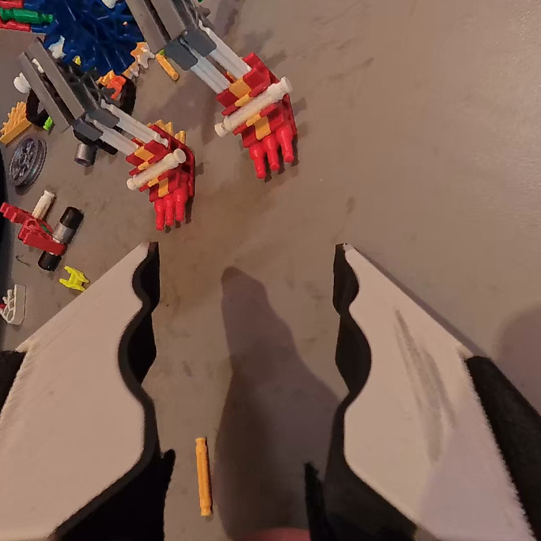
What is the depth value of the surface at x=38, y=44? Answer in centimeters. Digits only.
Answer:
17.1
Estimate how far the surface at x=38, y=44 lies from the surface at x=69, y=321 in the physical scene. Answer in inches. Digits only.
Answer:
4.8
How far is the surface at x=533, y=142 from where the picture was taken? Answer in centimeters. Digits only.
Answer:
13.4
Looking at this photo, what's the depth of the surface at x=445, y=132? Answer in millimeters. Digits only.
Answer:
150
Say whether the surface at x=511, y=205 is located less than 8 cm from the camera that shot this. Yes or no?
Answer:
no
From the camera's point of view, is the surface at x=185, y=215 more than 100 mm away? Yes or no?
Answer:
yes
